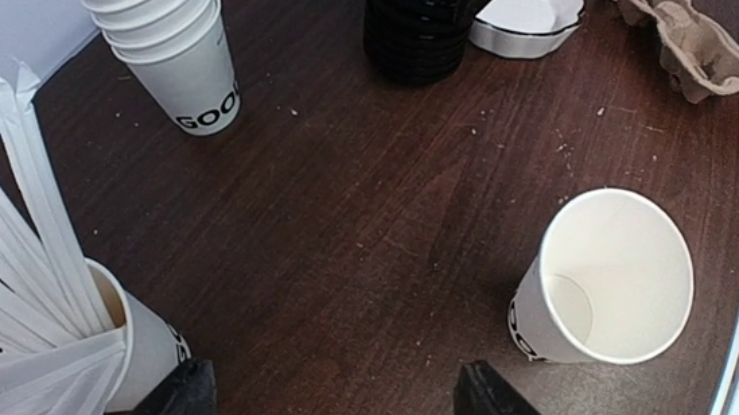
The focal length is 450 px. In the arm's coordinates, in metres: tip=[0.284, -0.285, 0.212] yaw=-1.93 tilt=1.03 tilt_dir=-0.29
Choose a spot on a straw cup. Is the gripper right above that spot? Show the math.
Straw cup: at (139, 353)
Going straight down, the gripper lands at: (370, 408)
Offset right in the image ≈ -0.109 m
Offset up in the image ≈ 0.018 m
Image right, in the arm's axes = (cos(yaw), sin(yaw)) = (cos(-1.93), sin(-1.93)) = (-0.352, -0.936)
Image up, in the arm's axes = (-sin(yaw), cos(yaw)) = (0.936, -0.352)
Move = offset right × image right + offset up × image up = -0.109 × (-0.352, -0.936) + 0.018 × (0.936, -0.352) = (0.055, 0.096) m
New position = tip + move = (0.284, -0.285) + (0.055, 0.096) = (0.339, -0.189) m
Length of the move = √(0.055² + 0.096²) = 0.111 m
Lined up (within 0.02 m)? 0.111 ≥ 0.02, so no
